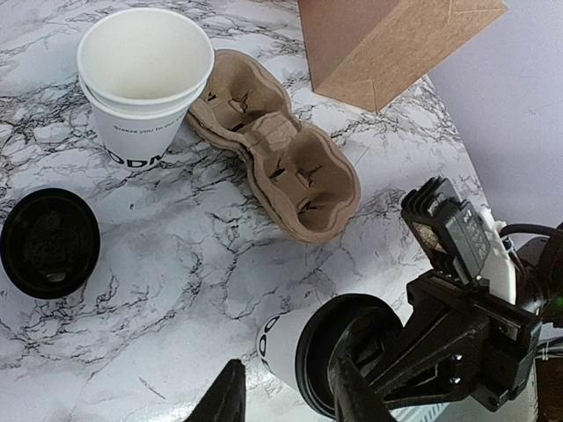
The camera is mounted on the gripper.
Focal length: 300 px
In this shot, the vertical image direction of the black lid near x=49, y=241 with respect to the lidless white cup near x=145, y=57 is down.
In this picture, the black lid is positioned, with respect to the lidless white cup, to the left.
